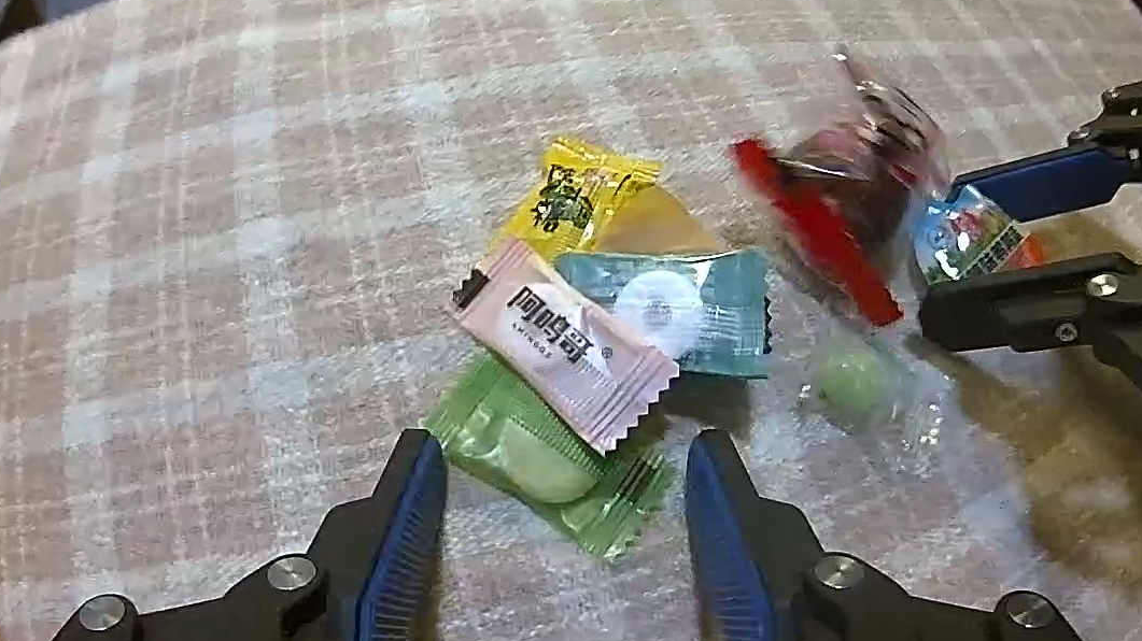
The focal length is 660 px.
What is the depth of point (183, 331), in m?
0.130
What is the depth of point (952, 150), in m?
0.193
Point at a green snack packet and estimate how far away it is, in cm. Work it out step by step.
Location: (491, 424)
Edge pixels: (452, 390), (650, 517)
Size in the image = √((650 - 452)² + (517 - 390)²) = 235 px
Real size ≈ 4.6 cm
Distance = focal length × real size / size in the image = 660 × 4.6 / 235 = 12.9 cm
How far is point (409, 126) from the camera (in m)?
0.168
